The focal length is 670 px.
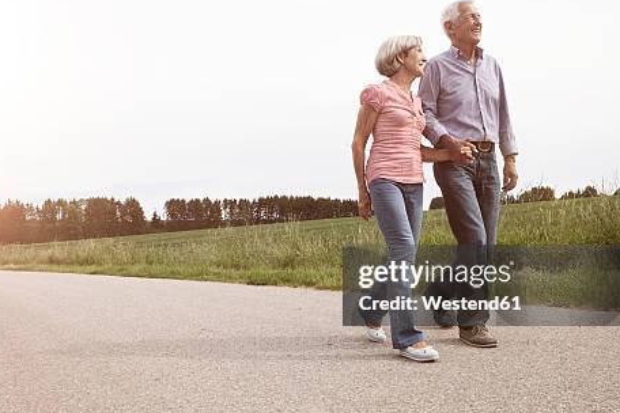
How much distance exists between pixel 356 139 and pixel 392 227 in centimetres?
63

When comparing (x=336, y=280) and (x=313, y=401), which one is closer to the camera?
(x=313, y=401)

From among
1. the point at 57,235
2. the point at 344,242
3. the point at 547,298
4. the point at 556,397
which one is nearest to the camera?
the point at 556,397

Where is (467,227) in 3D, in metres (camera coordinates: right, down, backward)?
(1.07, 0.14, -4.69)

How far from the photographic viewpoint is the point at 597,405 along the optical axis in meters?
3.11

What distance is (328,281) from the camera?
9204 mm

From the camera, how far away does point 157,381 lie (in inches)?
150

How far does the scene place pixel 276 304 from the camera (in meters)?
7.23

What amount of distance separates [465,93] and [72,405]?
3234mm

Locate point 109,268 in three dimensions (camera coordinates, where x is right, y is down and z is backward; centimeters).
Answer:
(-488, 151, -1617)

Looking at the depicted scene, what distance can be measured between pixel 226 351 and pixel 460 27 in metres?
2.78

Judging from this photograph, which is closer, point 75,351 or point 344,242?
point 75,351

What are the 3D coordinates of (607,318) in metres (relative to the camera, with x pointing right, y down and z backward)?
(2.34, 0.88, -5.50)

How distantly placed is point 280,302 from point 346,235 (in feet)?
23.5

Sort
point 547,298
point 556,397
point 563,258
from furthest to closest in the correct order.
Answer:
point 563,258 → point 547,298 → point 556,397

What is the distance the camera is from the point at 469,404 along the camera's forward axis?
126 inches

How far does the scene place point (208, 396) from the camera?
3436 millimetres

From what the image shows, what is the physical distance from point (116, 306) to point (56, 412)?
4605mm

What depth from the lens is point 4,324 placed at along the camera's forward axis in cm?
644

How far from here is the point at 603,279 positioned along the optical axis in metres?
6.43

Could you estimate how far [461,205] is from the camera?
15.4ft

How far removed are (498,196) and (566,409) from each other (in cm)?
214

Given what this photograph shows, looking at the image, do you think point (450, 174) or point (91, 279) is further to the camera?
point (91, 279)
